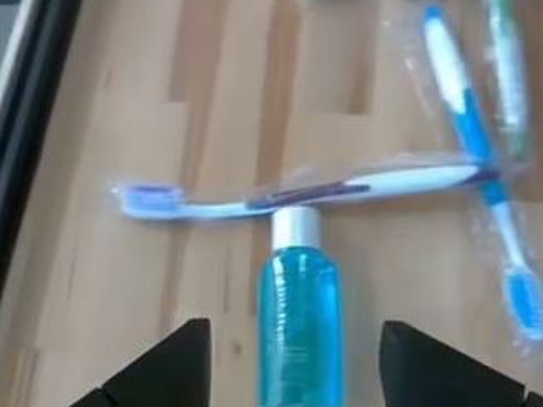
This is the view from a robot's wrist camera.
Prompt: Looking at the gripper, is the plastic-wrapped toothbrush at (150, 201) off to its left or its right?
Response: left

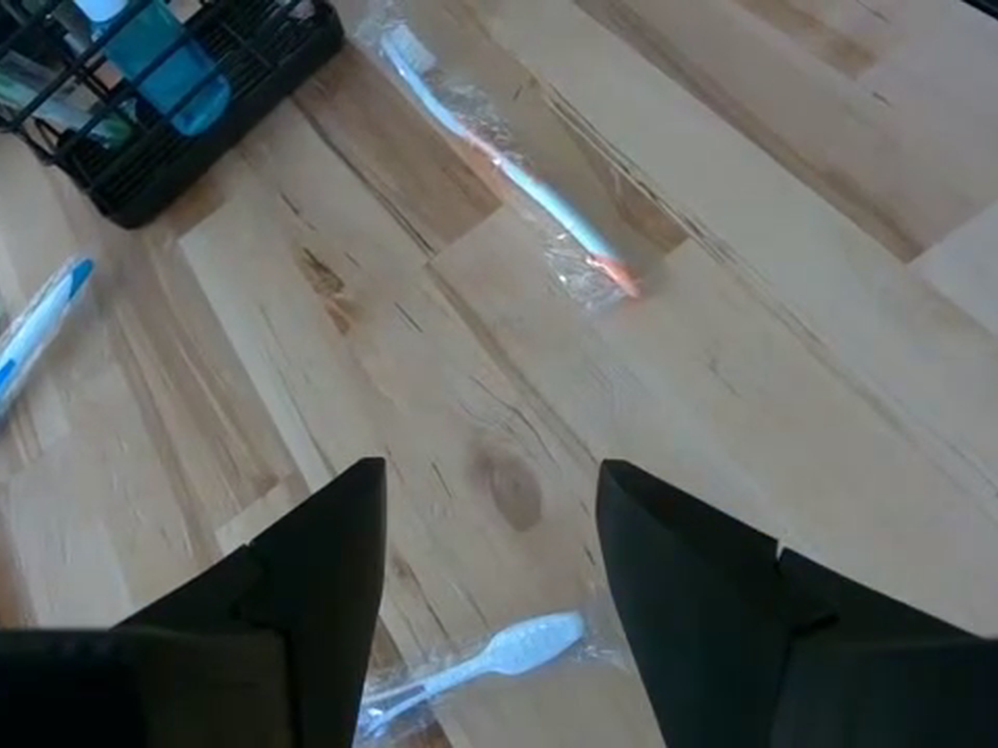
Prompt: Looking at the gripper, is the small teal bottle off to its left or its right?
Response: left

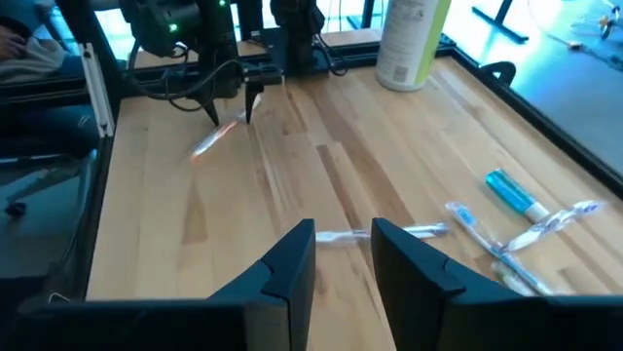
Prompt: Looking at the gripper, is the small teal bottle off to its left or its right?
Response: right

